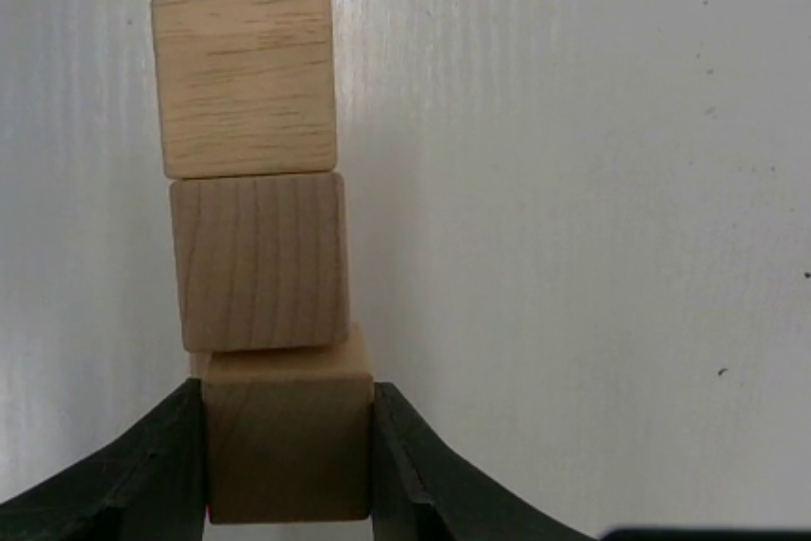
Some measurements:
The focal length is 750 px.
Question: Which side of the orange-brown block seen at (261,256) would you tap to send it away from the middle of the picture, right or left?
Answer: right

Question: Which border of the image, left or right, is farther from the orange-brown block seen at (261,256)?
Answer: right

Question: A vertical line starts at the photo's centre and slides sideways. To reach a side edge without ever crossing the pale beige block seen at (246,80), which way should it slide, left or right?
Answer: right

